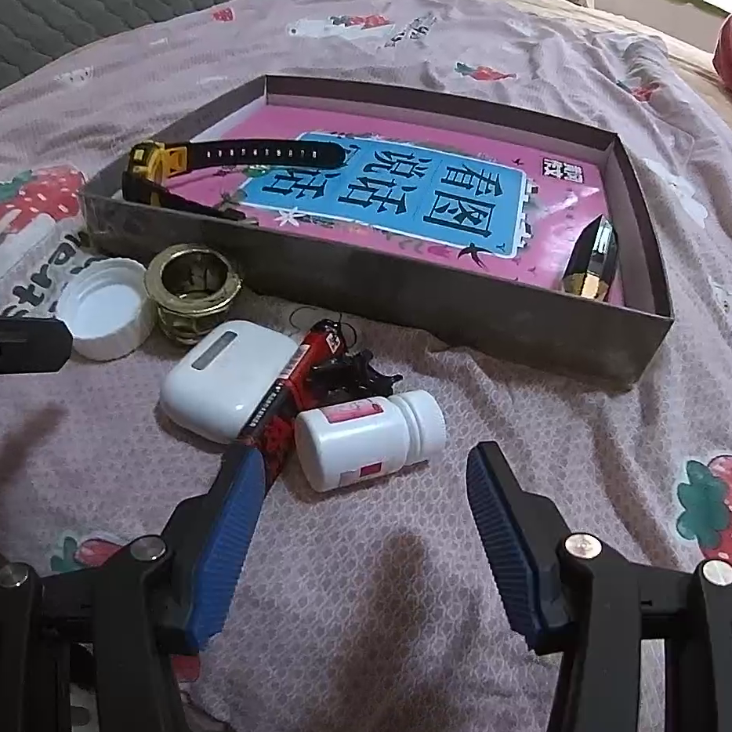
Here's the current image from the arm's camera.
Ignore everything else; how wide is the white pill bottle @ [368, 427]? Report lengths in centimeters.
2.6 cm.
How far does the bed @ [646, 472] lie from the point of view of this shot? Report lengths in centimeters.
16.1 cm.
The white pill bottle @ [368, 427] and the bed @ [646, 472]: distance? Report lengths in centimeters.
11.3 cm.
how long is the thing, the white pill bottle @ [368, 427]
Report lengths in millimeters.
50 mm.
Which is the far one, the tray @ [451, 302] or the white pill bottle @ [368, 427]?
The tray.
